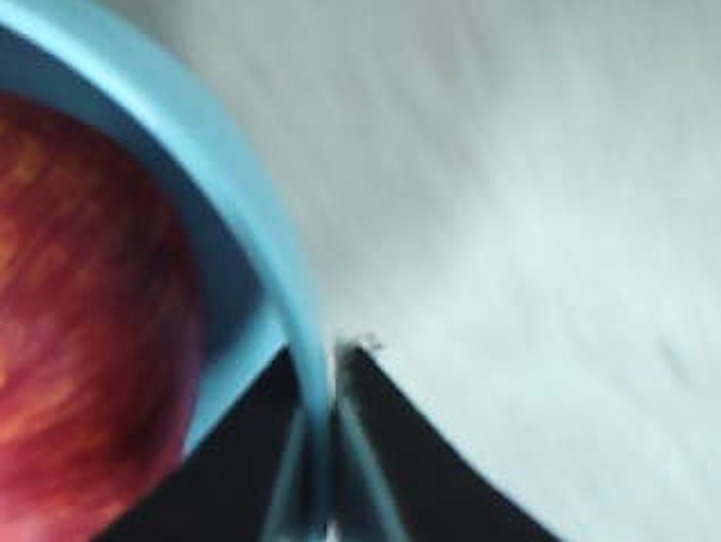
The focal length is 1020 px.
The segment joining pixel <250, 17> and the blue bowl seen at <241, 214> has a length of 7.3 cm.
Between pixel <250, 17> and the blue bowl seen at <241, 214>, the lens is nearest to the blue bowl seen at <241, 214>.
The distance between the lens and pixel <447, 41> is 16.9 cm.
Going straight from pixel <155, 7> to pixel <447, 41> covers 5.0 cm.
